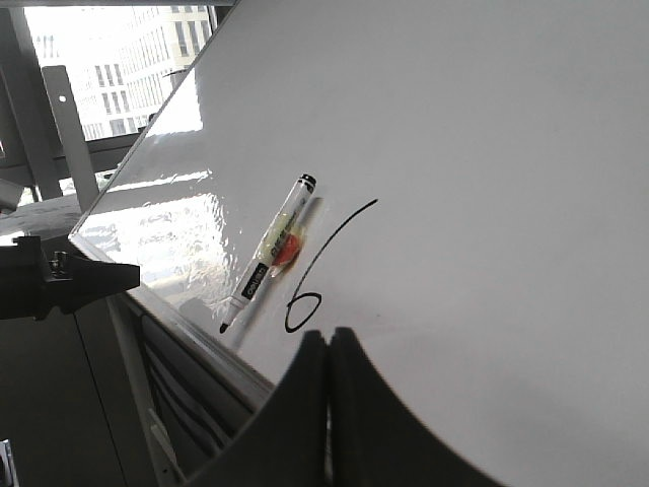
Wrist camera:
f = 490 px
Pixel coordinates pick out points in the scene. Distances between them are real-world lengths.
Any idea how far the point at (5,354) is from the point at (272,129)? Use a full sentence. The direct distance between the point at (5,354) and the point at (272,129) works out to 29.5 inches.
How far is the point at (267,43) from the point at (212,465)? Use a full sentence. The distance from the point at (267,43) to the point at (212,465) is 28.7 inches.
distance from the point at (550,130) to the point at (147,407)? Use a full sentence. The segment joining the point at (550,130) and the point at (147,407) has a length of 31.3 inches.
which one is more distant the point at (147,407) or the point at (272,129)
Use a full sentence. Comparing how far the point at (147,407) and the point at (272,129) are from the camera, the farther is the point at (147,407).
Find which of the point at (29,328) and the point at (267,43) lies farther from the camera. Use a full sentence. Ranking the point at (29,328) and the point at (267,43) by depth, the farther comes out as the point at (29,328).
